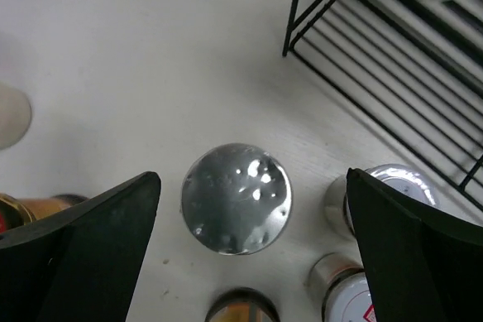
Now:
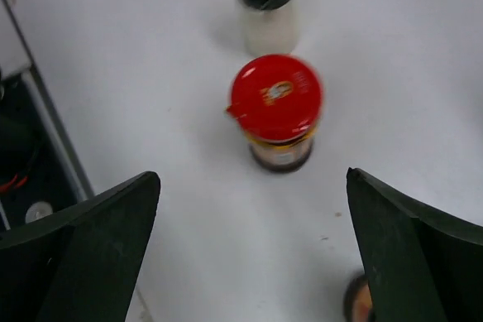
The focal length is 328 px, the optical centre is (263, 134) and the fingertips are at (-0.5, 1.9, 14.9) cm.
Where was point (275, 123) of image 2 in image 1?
out of view
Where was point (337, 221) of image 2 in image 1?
[168, 269]
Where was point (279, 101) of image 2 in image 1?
out of view
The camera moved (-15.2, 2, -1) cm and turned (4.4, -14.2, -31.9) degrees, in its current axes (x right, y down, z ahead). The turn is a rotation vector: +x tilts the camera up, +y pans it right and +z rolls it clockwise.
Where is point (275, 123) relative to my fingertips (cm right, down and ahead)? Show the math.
Match in image 1: out of view, so can't triangulate
Depth ≈ 22.0 cm
Right of the camera = (x − centre x) × depth / focal length = (275 − 263) × 22.0 / 328 = 0.8 cm
Down from the camera = (y − centre y) × depth / focal length = (123 − 134) × 22.0 / 328 = -0.7 cm
From the fingertips = (right, down, depth) − fingertips = (0.8, -0.7, 22.0) − (-0.5, 1.9, 14.9) = (1.3, -2.6, 7.1) cm
Would the fingertips close on that exact spot? no
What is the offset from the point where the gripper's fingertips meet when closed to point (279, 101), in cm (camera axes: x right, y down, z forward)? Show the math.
Match in image 1: out of view, so can't triangulate
Depth ≈ 22.5 cm
Right of the camera = (x − centre x) × depth / focal length = (279 − 263) × 22.5 / 328 = 1.1 cm
Down from the camera = (y − centre y) × depth / focal length = (101 − 134) × 22.5 / 328 = -2.3 cm
From the fingertips = (right, down, depth) − fingertips = (1.1, -2.3, 22.5) − (-0.5, 1.9, 14.9) = (1.6, -4.2, 7.6) cm
Would the fingertips close on that exact spot? no
